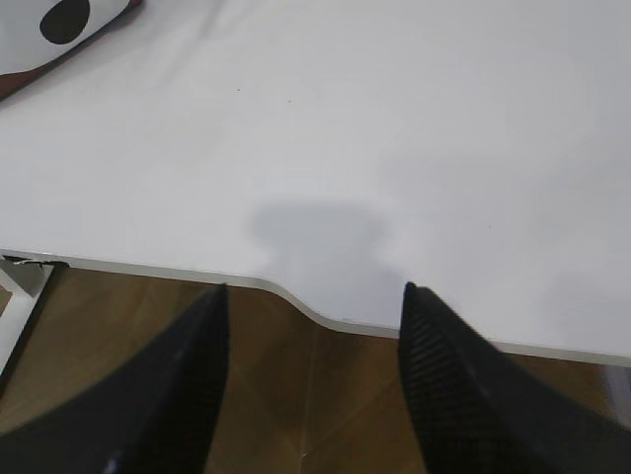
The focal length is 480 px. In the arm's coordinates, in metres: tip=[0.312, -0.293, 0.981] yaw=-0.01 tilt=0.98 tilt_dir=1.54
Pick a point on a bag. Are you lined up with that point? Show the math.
Bag: at (40, 30)
Going straight down, the gripper lands at: (301, 438)
Offset right in the picture ≈ -0.221 m
Offset up in the picture ≈ 0.319 m
Picture right, in the arm's axes = (cos(yaw), sin(yaw)) = (cos(-0.01), sin(-0.01)) = (1.000, -0.010)
Picture up, in the arm's axes = (-sin(yaw), cos(yaw)) = (0.010, 1.000)
Move = offset right × picture right + offset up × picture up = -0.221 × (1.000, -0.010) + 0.319 × (0.010, 1.000) = (-0.218, 0.321) m
Target = tip + move = (0.312, -0.293) + (-0.218, 0.321) = (0.094, 0.028) m
Distance to move = √((-0.218)² + 0.321²) = 0.388 m
Lined up (within 0.02 m)? 0.388 ≥ 0.02, so no
